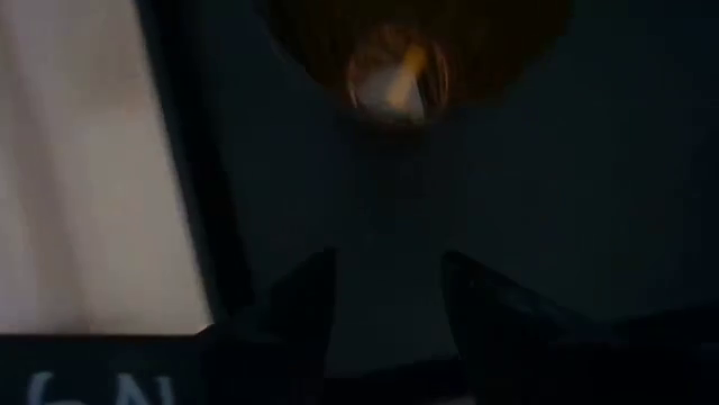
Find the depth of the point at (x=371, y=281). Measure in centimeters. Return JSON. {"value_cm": 21.4}
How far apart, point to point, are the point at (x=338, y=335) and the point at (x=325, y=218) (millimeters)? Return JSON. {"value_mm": 70}
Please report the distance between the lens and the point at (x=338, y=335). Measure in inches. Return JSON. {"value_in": 8.5}
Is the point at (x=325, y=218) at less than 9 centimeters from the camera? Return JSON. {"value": false}
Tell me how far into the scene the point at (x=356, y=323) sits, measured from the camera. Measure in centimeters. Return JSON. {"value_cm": 21.5}
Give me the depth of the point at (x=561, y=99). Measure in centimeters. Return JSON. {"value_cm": 20.6}
